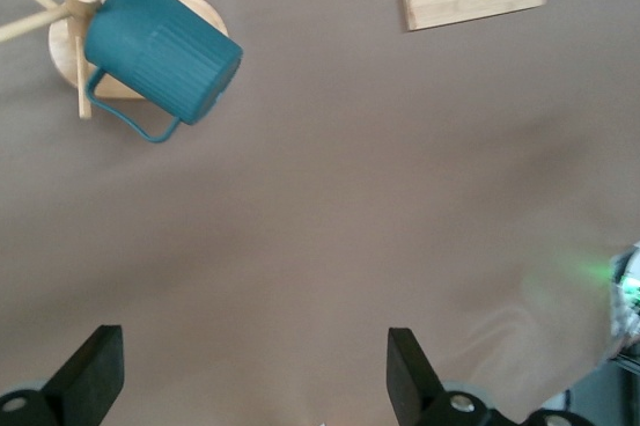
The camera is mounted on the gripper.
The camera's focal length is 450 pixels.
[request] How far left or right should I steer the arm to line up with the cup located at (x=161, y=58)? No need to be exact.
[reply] 3 in left
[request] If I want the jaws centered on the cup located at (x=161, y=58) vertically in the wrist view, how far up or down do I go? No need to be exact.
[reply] 5 in up
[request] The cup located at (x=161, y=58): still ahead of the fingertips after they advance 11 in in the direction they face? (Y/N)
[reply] N
